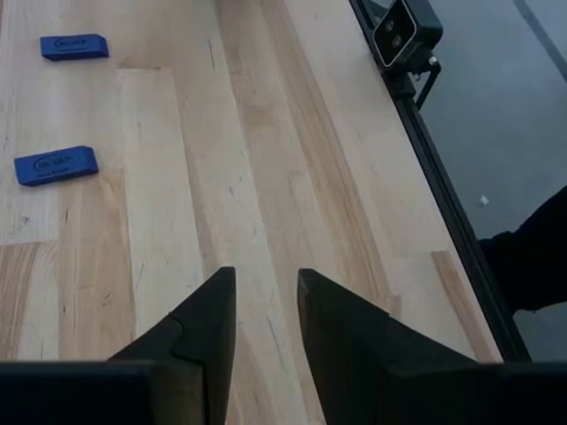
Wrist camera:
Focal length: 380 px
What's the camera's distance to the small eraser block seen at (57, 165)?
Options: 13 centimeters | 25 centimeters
25 centimeters
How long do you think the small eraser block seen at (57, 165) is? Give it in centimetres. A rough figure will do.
5 centimeters
